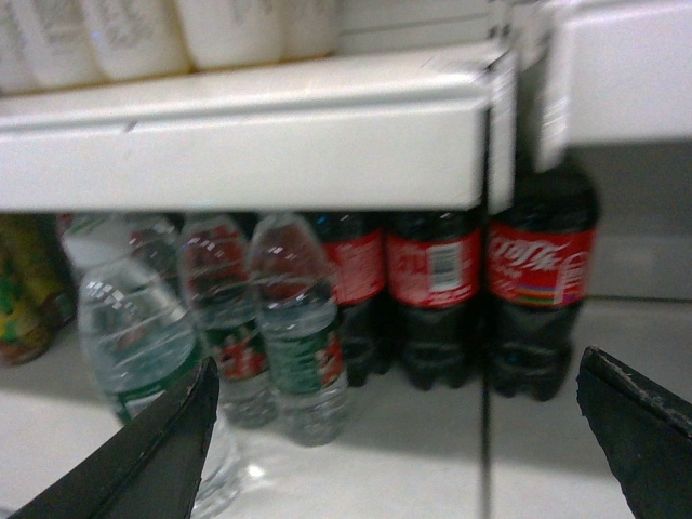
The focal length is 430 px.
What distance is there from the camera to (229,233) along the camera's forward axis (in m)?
0.320

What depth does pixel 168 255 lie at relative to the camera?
0.322m

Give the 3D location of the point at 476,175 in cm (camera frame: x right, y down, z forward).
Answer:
(3.2, -2.5, 11.5)

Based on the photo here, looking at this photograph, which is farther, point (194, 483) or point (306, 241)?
point (306, 241)

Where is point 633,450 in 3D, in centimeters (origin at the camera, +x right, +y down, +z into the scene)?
(5.4, 3.5, 8.3)

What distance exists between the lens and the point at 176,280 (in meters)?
0.333

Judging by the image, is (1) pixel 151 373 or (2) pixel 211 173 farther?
(1) pixel 151 373

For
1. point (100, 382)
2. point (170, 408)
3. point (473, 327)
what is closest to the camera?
point (170, 408)

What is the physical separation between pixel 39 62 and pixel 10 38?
29mm

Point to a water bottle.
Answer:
[135,346]

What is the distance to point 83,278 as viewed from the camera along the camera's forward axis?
0.239 meters

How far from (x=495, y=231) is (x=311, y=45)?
7.60 inches

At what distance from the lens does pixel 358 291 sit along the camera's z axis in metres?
0.364

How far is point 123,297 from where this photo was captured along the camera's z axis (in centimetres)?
24.6

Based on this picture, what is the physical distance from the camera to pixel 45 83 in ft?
1.055

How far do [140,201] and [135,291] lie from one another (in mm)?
119

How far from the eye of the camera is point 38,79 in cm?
32.3

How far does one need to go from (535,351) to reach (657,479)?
285 mm
